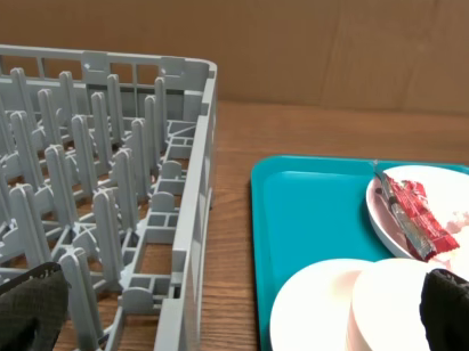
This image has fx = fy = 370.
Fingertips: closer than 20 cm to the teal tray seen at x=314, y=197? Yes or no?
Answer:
No.
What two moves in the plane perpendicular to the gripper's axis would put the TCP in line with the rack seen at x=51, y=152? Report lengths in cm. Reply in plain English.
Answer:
The sideways and vertical offset from the gripper's axis to the rack seen at x=51, y=152 is 15.0 cm left and 5.3 cm down.
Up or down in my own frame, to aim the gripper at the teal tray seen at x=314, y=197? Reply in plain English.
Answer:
In the gripper frame, pointing straight at the teal tray seen at x=314, y=197 requires the gripper to move down.
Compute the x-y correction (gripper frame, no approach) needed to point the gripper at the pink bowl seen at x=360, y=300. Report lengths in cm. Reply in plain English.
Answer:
You point straight at the pink bowl seen at x=360, y=300 after moving 5.8 cm right and 7.7 cm down.
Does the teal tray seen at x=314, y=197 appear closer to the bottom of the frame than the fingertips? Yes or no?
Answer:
No.
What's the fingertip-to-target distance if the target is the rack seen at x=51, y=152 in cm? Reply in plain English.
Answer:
The straight-line distance between the gripper tips and the rack seen at x=51, y=152 is 24.4 cm.
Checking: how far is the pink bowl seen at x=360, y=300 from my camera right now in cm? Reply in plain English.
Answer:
The range from the camera to the pink bowl seen at x=360, y=300 is 18.7 cm.
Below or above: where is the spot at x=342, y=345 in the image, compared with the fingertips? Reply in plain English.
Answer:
In the image, the spot at x=342, y=345 is below the fingertips.
